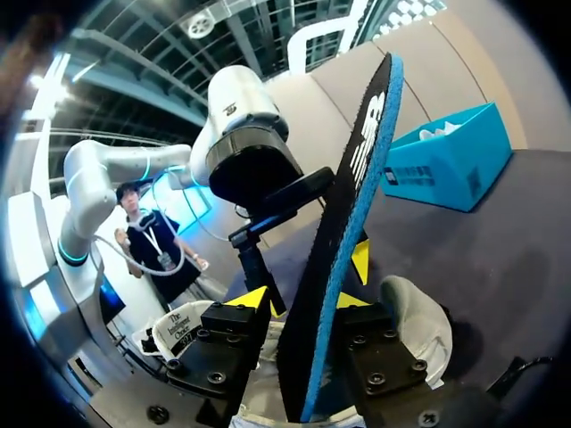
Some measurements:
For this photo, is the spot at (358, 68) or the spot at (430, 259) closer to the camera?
That would be the spot at (430, 259).
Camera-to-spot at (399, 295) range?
Roughly 3.5 inches.
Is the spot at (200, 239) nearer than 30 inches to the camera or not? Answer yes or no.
no
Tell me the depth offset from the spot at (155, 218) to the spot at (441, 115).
7.8 inches more distance.
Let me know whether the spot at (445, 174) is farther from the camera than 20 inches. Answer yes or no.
no
